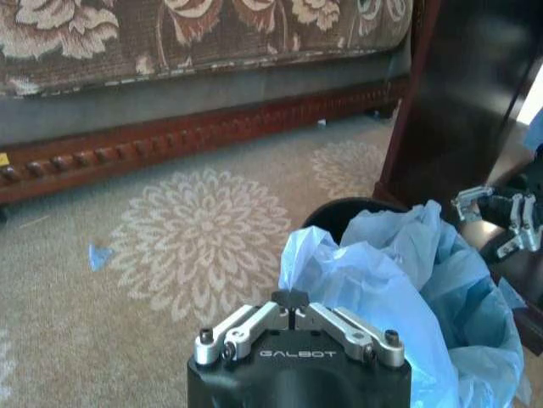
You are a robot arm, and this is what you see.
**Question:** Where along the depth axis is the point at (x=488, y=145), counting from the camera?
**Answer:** Roughly 600 millimeters.

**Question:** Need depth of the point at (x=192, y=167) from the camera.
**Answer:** Around 888 millimeters.

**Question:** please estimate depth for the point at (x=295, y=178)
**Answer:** Around 921 millimeters.

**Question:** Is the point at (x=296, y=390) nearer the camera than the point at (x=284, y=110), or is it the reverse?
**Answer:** It's the point at (x=296, y=390).

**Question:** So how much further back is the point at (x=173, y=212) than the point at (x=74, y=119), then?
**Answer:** My estimate is 150 millimeters.

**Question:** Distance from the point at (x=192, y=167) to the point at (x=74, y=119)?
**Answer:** Somewhere around 346 millimeters.

